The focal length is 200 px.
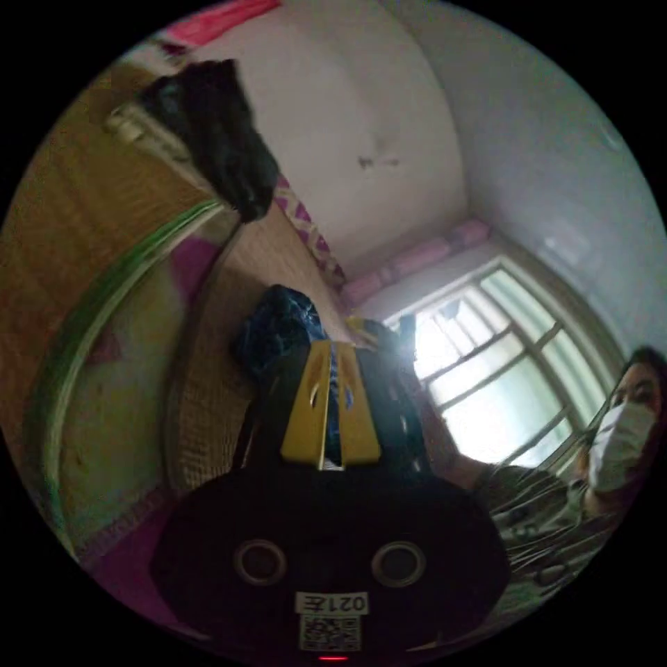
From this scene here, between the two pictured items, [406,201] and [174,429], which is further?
[406,201]

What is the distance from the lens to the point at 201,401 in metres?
0.197

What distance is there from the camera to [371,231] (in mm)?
2324

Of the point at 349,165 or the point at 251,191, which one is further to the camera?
the point at 349,165

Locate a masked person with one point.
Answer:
[625, 431]

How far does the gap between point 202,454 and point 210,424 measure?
0.040m

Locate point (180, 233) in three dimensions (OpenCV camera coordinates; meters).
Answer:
(-0.256, -0.176, 0.234)

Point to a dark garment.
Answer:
(216, 139)

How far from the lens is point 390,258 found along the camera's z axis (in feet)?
8.591

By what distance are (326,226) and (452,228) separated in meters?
1.924

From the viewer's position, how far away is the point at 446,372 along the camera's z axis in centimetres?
202.1

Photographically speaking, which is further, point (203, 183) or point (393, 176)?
point (393, 176)

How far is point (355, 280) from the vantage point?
8.591 ft

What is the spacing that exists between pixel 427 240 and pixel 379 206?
93.9 centimetres

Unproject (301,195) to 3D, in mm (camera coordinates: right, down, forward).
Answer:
(-372, -1589, 1807)

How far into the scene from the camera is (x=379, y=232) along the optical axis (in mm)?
2354

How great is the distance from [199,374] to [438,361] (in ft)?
7.892

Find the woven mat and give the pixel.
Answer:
(208, 389)

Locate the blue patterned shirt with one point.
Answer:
(278, 331)

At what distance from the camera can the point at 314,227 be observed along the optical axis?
6.976ft

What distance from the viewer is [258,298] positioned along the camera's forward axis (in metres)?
0.452
